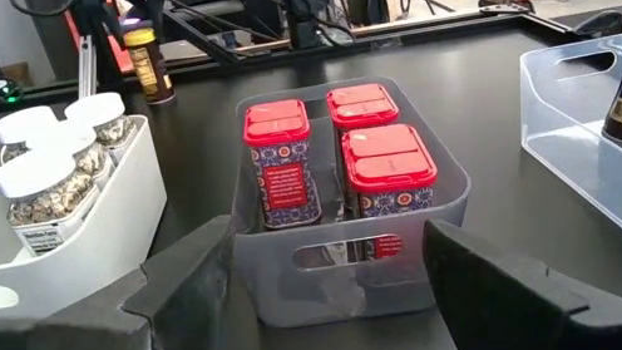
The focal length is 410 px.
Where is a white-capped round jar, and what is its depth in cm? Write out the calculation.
Pixel: (68, 137)
Edge pixels: (45, 129), (113, 166)
Size in pixels = sqrt((113 - 45)^2 + (166 - 129)^2) = 77 px
Physical size ≈ 5.8 cm
Depth = focal length * physical size / size in pixels = 410 * 5.8 / 77 = 30.9 cm
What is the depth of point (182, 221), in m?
0.377
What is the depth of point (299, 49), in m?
0.769
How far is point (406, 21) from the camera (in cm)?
83.8
